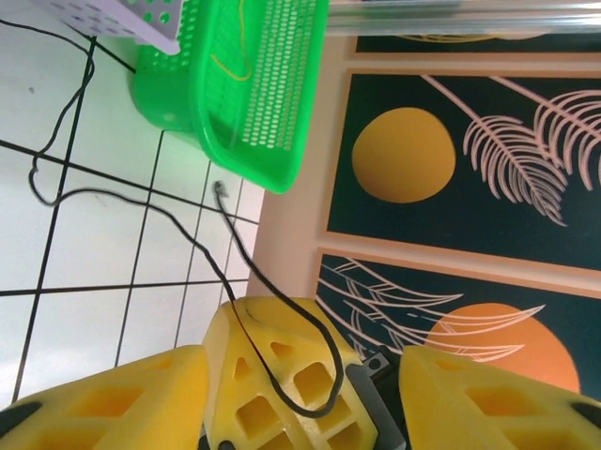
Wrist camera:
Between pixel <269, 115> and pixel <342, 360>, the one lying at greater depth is pixel <269, 115>.
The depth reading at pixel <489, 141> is 62.9 cm.
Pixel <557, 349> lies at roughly 56.5 cm from the camera.
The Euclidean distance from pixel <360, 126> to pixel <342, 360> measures 63.1 cm.
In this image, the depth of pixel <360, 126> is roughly 69.6 cm.
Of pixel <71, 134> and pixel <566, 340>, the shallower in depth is pixel <71, 134>.
